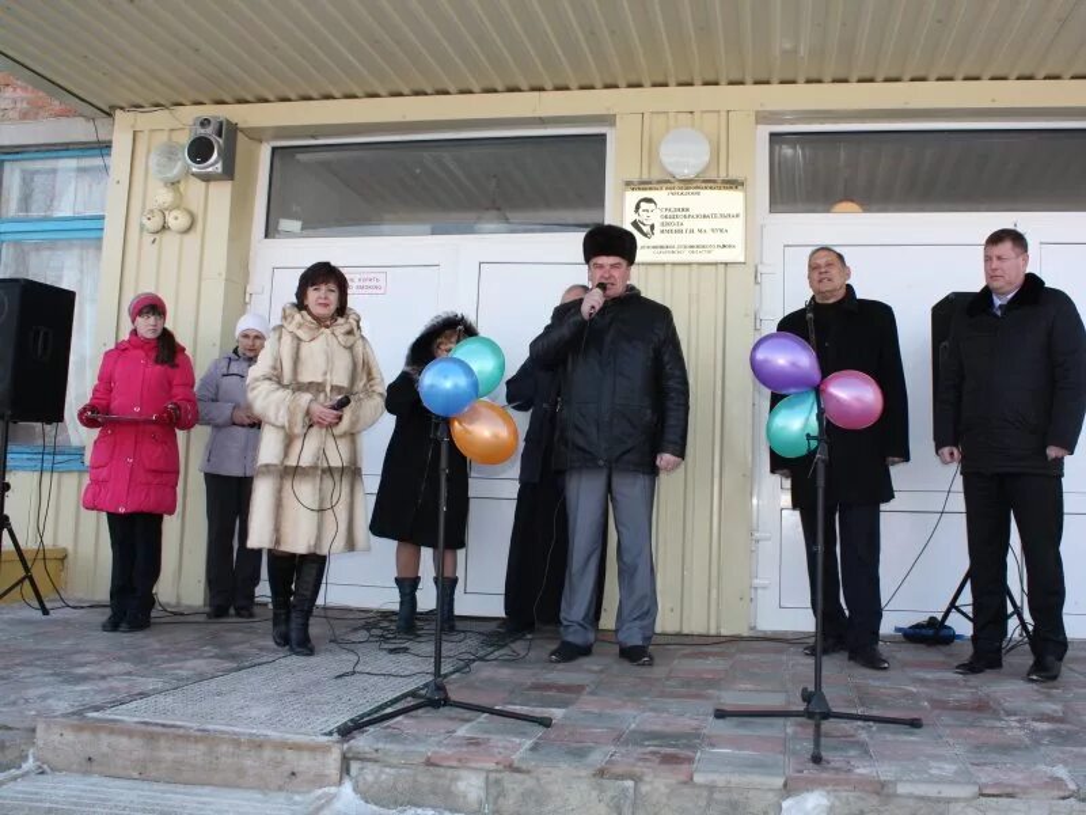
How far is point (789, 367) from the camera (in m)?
3.59
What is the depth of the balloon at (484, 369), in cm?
401.6
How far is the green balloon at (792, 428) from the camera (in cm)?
384.8
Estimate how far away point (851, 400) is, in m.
3.71
